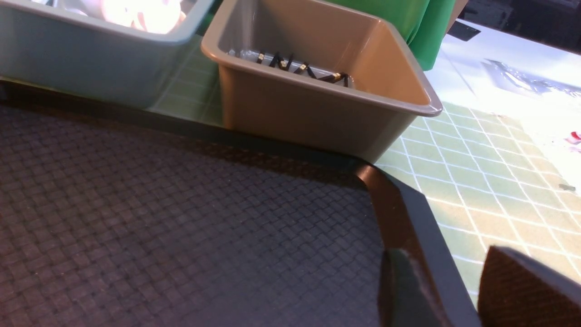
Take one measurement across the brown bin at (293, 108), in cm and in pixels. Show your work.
Real size ≈ 22.3 cm
Edges: (201, 47), (441, 104)
Size in the image = √((441 − 201)² + (104 − 47)²) = 247 px
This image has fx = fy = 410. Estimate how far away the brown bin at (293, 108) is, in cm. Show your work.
Distance from the camera = focal length × real size / size in the image = 410 × 22.3 / 247 = 37.0 cm
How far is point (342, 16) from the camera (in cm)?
57.8
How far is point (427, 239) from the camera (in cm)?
31.5
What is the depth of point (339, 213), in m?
0.357
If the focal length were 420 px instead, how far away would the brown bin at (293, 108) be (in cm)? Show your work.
Distance from the camera = focal length × real size / size in the image = 420 × 22.3 / 247 = 37.9 cm
